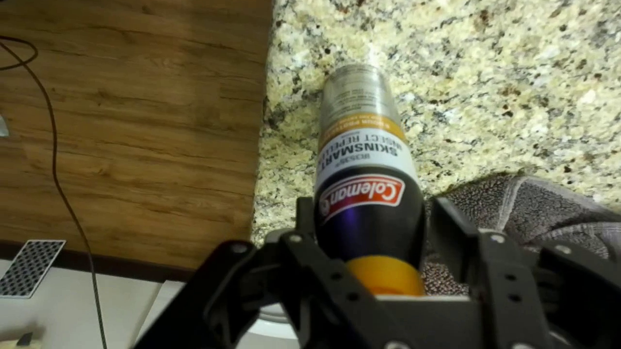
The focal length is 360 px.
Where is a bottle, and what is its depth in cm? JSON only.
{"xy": [369, 202], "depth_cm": 14.7}
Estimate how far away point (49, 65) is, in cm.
115.2
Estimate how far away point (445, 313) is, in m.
0.091
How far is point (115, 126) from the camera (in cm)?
128.3
